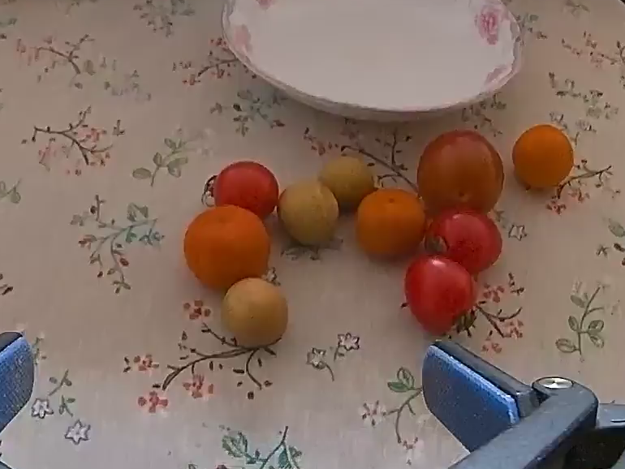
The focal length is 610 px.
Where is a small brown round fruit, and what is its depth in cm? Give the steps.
Pixel: (254, 310)
Endpoints: (254, 278), (254, 346)
Apparent size = 346 - 278 = 68 px
Real size ≈ 2.7 cm
Depth = focal length · real size / apparent size = 610 · 2.7 / 68 = 24.2 cm
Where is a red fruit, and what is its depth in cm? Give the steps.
Pixel: (249, 186)
Endpoints: (216, 177), (278, 195)
Apparent size = √((278 - 216)² + (195 - 177)²) = 65 px
Real size ≈ 2.8 cm
Depth = focal length · real size / apparent size = 610 · 2.8 / 65 = 26.3 cm
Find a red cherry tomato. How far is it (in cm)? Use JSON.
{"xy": [438, 285], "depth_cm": 22.3}
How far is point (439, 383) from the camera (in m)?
0.127
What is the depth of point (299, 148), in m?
0.315
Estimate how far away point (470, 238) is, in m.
0.242
